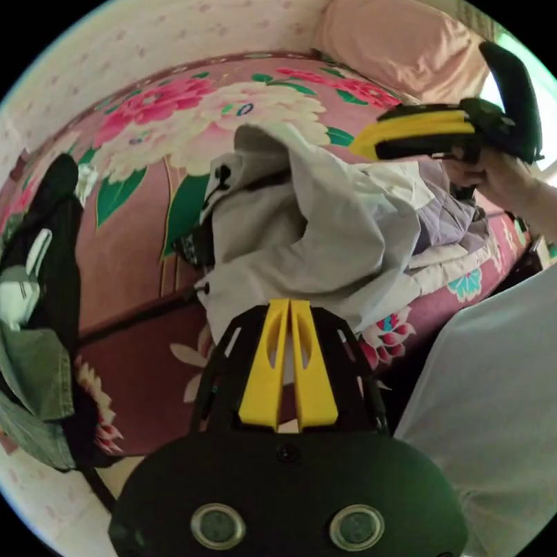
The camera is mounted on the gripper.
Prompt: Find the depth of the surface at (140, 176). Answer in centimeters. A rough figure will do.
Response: 36

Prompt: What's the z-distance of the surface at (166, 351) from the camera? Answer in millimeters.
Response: 236

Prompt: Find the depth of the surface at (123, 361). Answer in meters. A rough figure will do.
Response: 0.22

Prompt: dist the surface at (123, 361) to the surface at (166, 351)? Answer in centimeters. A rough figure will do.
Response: 8

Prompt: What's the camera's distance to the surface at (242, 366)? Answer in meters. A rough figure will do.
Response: 0.08

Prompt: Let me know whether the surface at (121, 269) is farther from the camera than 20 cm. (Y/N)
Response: Y

